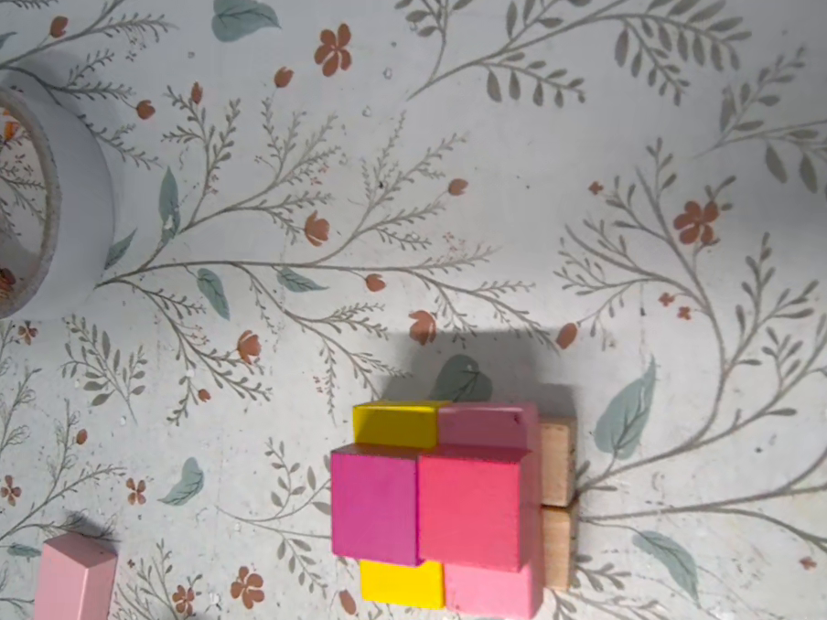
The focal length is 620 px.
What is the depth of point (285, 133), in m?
0.234
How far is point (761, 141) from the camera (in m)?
0.180
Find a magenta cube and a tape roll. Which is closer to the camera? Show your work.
Magenta cube: pixel (374, 487), depth: about 18.0 cm
Tape roll: pixel (15, 175), depth: about 28.6 cm
Depths: 18.0 < 28.6
Answer: magenta cube
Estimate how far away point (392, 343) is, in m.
0.225
